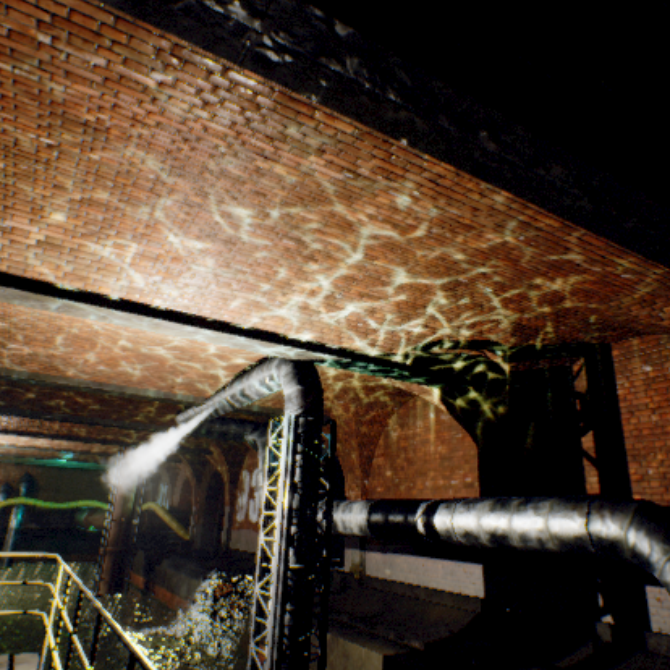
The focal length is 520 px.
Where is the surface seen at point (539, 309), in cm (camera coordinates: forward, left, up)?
(710, -285, 36)

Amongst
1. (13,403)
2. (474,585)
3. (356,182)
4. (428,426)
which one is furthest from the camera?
(13,403)

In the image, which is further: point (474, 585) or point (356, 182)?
point (474, 585)

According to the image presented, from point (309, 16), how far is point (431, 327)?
5.56 meters

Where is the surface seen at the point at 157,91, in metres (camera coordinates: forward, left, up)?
(3.52, 1.20, 1.65)

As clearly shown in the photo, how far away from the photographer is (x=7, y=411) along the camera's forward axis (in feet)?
46.8

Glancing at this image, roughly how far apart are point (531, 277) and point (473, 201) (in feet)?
6.90

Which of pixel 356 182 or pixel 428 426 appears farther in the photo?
pixel 428 426

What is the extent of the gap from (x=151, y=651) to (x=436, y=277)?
19.9 m

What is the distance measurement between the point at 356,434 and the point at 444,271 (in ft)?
25.3

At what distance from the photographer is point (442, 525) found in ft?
23.0

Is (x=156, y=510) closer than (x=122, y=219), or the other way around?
(x=122, y=219)

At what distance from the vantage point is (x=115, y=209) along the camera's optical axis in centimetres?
520

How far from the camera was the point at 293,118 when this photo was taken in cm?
357

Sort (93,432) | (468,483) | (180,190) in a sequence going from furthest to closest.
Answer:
1. (93,432)
2. (468,483)
3. (180,190)

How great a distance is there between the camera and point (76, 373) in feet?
34.5

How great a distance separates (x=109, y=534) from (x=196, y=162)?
2082cm

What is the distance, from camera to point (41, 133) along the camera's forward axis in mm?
4208

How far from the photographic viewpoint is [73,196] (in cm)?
502

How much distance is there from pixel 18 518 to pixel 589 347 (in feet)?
107

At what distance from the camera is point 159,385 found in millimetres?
11267

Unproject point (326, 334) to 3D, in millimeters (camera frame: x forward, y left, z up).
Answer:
(7664, 123, 21)

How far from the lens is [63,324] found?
8616 mm
